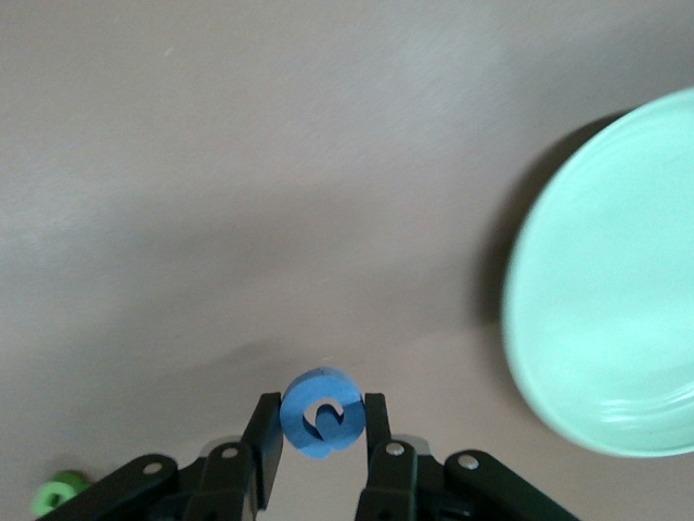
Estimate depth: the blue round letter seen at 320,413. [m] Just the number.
0.156
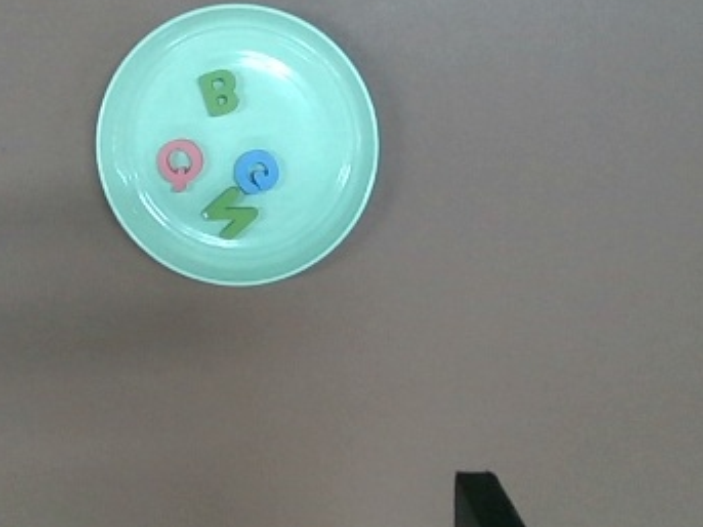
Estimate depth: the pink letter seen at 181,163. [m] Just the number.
0.565
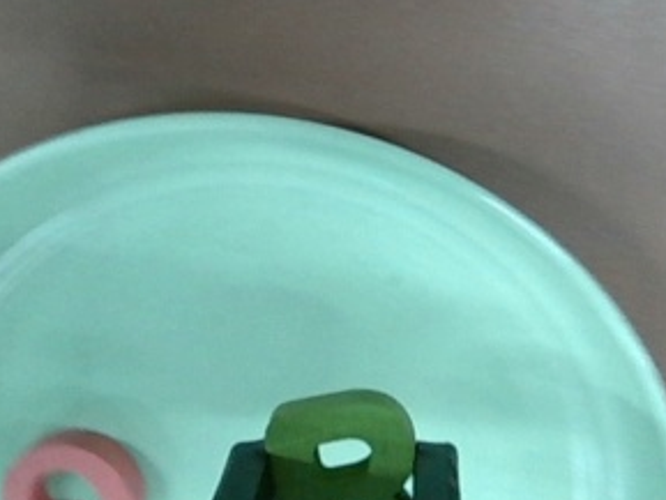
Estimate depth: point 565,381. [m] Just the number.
0.201
